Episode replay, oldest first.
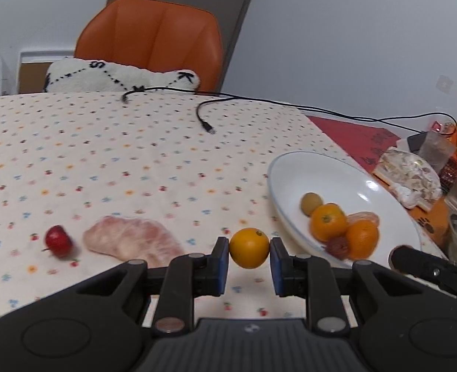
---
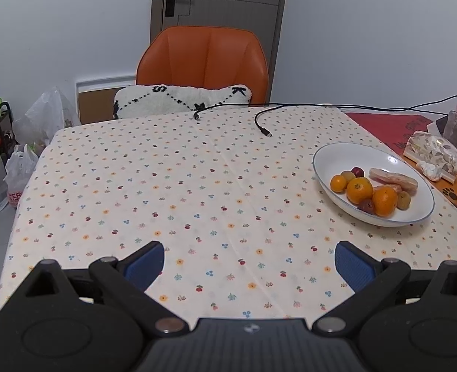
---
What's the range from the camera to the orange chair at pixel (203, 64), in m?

The depth is 0.949 metres.

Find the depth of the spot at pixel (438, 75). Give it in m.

About 0.735 metres.

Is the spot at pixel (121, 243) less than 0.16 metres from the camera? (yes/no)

No

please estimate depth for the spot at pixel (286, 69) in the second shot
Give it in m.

The spot at pixel (286, 69) in the second shot sits about 1.697 metres away.

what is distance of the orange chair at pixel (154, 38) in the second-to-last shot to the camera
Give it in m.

Around 0.776 metres.

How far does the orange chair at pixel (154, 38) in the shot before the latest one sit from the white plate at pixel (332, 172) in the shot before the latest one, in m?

It's about 0.727 metres.

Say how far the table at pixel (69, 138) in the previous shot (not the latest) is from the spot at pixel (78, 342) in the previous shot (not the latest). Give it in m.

roughly 0.314 metres

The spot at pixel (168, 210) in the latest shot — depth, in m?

Roughly 0.343 metres from the viewpoint.

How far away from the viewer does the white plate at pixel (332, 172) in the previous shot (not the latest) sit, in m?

Estimated at 0.359 metres.

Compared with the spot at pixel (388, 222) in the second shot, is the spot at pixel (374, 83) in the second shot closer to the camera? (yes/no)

No

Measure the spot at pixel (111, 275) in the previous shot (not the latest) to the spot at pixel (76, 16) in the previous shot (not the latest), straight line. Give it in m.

Estimated: 1.630 metres.

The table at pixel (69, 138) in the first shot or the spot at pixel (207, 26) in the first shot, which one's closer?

the table at pixel (69, 138) in the first shot

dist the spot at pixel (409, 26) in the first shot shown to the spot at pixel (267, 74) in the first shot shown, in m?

Around 0.834 metres.

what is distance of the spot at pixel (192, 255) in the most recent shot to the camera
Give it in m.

Roughly 0.290 metres.

